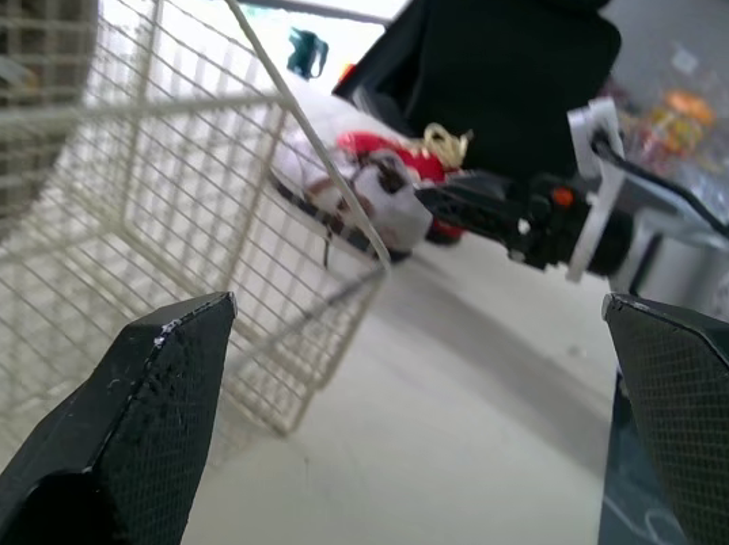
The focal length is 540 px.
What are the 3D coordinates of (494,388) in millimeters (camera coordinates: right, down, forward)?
(88, 78, 361)

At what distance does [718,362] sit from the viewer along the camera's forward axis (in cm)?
7.0

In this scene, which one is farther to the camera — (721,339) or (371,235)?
(371,235)

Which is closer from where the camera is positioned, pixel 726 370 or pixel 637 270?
pixel 726 370

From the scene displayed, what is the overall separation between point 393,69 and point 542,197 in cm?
70.7

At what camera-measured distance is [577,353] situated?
1.460 ft

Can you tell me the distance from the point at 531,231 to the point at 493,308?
0.117m

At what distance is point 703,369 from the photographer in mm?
72

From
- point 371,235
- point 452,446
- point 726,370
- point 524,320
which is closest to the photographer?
point 726,370

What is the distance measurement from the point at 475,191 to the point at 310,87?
1.427 feet

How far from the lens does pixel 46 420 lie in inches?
2.49

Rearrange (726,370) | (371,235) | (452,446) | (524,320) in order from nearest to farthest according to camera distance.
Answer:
(726,370)
(371,235)
(452,446)
(524,320)

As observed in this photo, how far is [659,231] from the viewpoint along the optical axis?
1.076ft

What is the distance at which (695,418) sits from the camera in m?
0.073

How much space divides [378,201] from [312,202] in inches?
2.19

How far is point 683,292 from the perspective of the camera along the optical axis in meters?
0.314

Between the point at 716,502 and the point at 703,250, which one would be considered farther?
the point at 703,250

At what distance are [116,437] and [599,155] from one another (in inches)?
13.47

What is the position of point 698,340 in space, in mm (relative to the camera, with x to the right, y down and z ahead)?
(47, 10, 74)

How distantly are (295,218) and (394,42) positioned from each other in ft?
2.179

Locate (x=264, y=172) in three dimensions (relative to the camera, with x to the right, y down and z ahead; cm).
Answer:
(-4.1, -4.1, 22.1)

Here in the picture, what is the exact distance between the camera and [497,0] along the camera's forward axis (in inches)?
34.64

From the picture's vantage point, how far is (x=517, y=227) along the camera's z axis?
0.346 metres
